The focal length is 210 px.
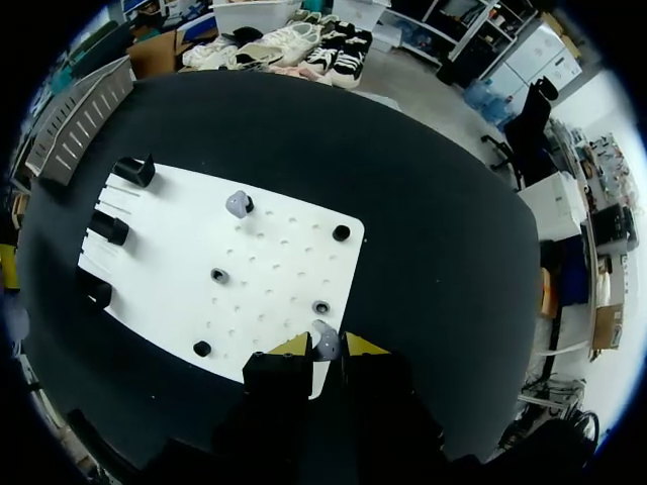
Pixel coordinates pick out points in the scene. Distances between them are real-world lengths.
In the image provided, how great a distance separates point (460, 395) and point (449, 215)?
0.220 meters

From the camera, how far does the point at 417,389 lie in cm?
17.1

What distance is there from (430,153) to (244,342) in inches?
11.44

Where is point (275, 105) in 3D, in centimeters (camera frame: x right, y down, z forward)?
(-6.1, -17.2, 19.9)

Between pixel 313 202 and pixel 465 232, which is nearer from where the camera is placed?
pixel 313 202

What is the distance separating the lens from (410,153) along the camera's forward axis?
22.1cm

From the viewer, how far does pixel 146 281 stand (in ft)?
0.442

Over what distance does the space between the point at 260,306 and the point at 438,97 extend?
2.417 m

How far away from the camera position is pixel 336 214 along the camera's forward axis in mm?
178

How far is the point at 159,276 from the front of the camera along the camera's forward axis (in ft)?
0.455

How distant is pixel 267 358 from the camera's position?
0.279ft

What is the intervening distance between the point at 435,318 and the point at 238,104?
0.323 metres

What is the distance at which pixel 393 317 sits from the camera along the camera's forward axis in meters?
0.179

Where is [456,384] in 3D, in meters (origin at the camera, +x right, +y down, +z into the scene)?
(0.149, 0.152, 0.180)

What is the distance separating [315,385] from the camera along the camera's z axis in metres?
0.149

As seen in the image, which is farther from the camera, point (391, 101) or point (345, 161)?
point (391, 101)

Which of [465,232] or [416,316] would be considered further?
[465,232]
